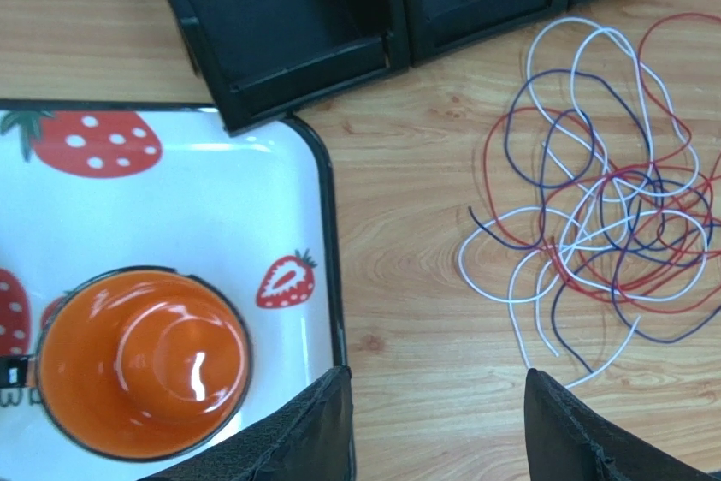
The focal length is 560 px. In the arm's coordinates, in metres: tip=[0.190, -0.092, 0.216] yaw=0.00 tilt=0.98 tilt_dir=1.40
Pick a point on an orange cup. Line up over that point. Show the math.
Orange cup: pixel (143, 362)
Spot straight below the gripper: (358, 369)
Gap right in the image ≈ -0.122 m
Gap up in the image ≈ 0.003 m
Image right, in the arm's axes = (cos(yaw), sin(yaw)) = (cos(0.00), sin(0.00)) = (1.000, 0.000)
Image up, in the arm's axes = (-sin(yaw), cos(yaw)) = (0.000, 1.000)
Move = gap right * image right + gap up * image up = -0.122 * (1.000, 0.000) + 0.003 * (0.000, 1.000) = (-0.122, 0.003) m
New position = tip + move = (0.190, -0.092) + (-0.122, 0.003) = (0.068, -0.089) m
Distance to move = sqrt((-0.122)^2 + 0.003^2) = 0.122 m
Lined up to begin with (within 0.02 m)? 0.122 >= 0.02, so no
